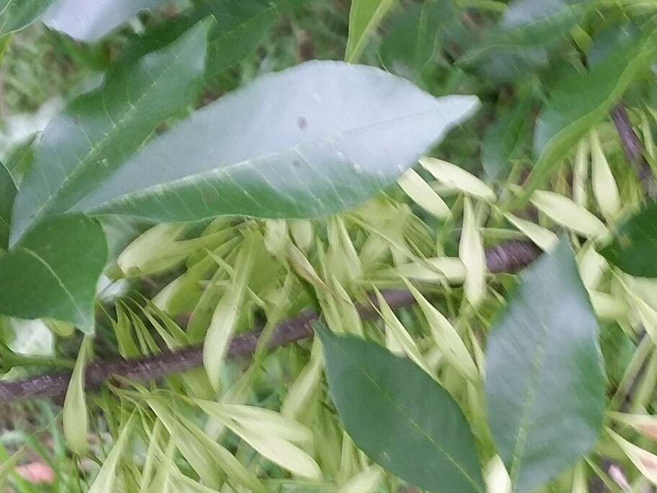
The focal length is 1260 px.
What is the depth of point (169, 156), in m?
0.30
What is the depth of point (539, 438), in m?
0.34
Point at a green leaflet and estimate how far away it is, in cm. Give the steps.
Position in the image: (282, 148)
Edge pixels: (78, 204), (471, 100)
Span in pixels = √((471 - 78)² + (204 - 100)²) = 407 px
Real span ≈ 9.3 cm
Depth = focal length · real span / span in pixels = 1260 · 9.3 / 407 = 28.8 cm
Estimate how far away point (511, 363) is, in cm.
34.0
